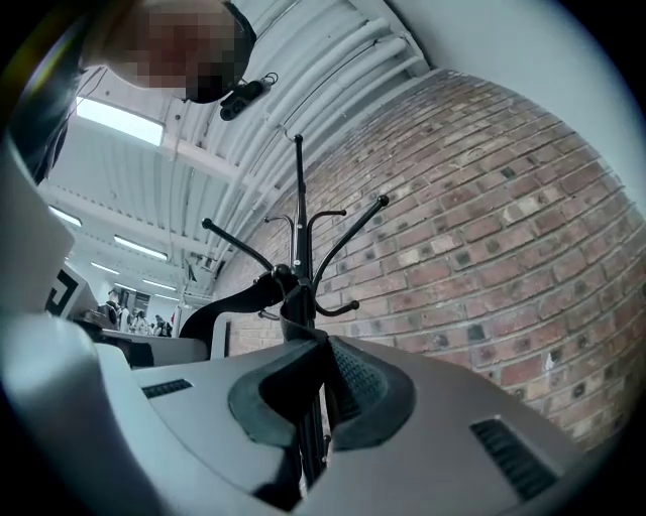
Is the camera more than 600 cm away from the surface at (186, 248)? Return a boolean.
false
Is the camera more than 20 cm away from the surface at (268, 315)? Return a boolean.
true
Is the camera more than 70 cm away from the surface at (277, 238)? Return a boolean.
true
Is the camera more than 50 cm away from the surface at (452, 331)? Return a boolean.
false
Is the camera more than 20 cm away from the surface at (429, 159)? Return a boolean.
true
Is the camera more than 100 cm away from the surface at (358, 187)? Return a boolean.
false
